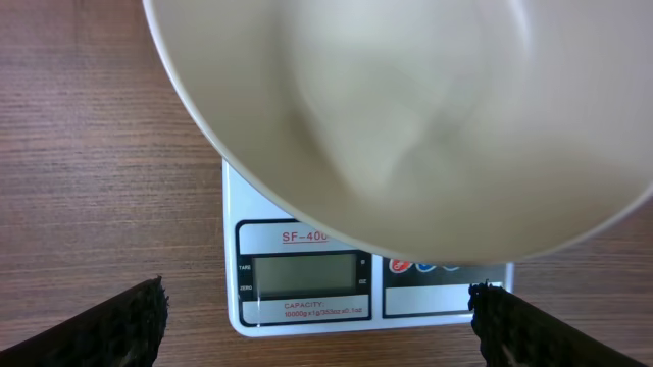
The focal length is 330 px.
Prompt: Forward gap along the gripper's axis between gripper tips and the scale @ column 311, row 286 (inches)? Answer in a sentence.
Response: Measured along the approach axis, the fingertips are short of the scale by 2.2 in.

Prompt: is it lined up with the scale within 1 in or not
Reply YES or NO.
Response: NO

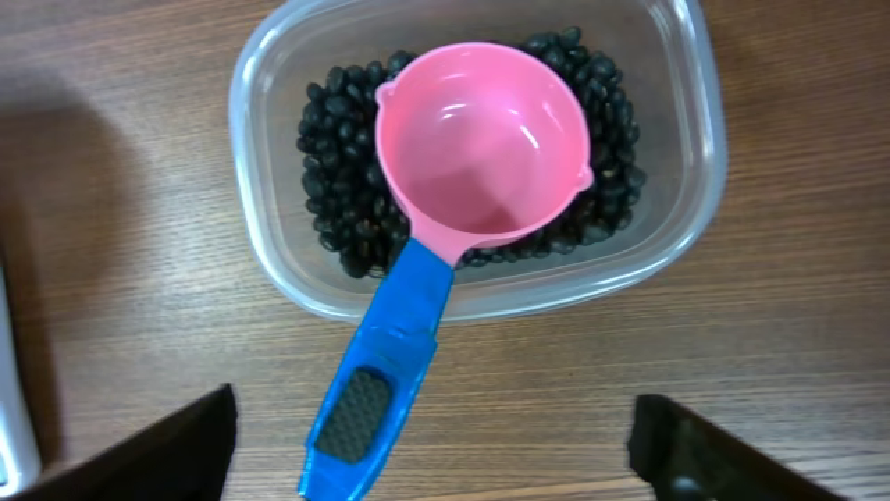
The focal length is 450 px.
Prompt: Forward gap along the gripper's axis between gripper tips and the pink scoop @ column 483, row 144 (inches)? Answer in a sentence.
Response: Measured along the approach axis, the fingertips are short of the pink scoop @ column 483, row 144 by 4.1 in.

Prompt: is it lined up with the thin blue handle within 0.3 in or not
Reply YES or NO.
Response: NO

